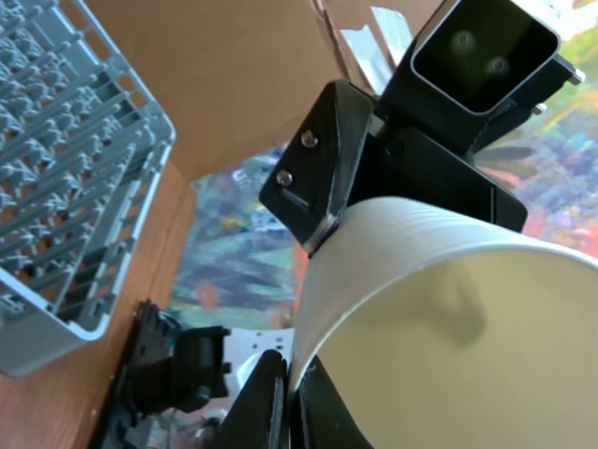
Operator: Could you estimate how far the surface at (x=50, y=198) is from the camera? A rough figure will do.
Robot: about 52 centimeters
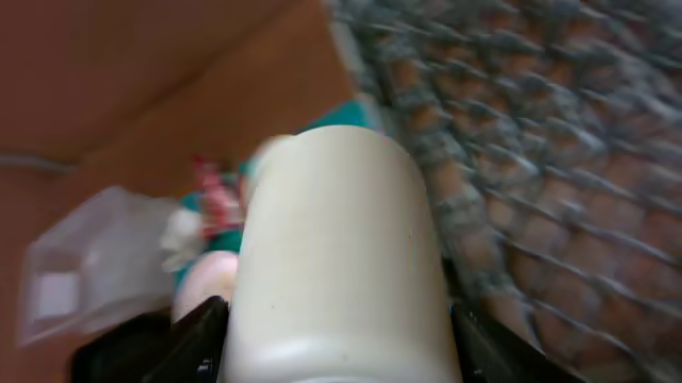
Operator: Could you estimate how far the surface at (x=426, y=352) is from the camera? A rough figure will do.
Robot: about 7 centimeters
